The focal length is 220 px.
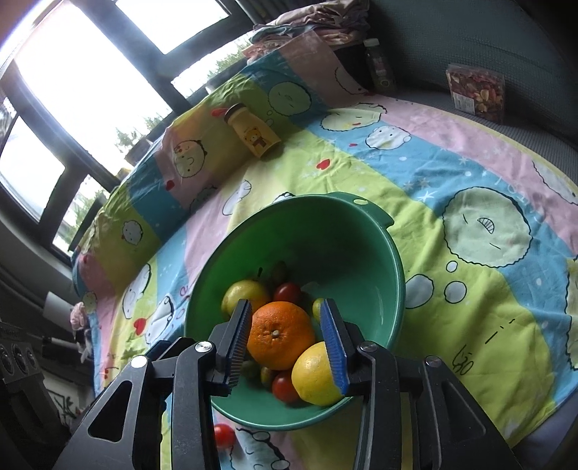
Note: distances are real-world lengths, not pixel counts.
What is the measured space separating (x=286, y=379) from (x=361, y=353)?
0.411 feet

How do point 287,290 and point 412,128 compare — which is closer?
point 287,290

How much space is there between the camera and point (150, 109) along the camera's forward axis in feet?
2.884

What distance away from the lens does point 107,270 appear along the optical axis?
527 mm

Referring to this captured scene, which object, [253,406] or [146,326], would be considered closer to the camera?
[253,406]

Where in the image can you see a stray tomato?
(224, 436)

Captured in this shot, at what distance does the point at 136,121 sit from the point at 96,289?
3.095 feet

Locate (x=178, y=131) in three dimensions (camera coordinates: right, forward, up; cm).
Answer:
(-26.3, 44.3, 28.2)

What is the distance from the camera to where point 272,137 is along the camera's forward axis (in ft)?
1.417

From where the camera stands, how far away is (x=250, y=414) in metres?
0.131

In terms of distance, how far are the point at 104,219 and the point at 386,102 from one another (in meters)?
0.826

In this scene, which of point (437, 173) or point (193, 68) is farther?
point (193, 68)

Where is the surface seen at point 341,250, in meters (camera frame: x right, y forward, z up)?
(0.055, 0.222, -0.003)

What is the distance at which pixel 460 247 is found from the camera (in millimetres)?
172

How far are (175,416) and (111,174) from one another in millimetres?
1337

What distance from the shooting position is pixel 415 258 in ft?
0.629

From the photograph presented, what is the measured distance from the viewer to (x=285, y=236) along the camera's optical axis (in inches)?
9.70

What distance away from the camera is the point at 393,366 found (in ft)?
0.205
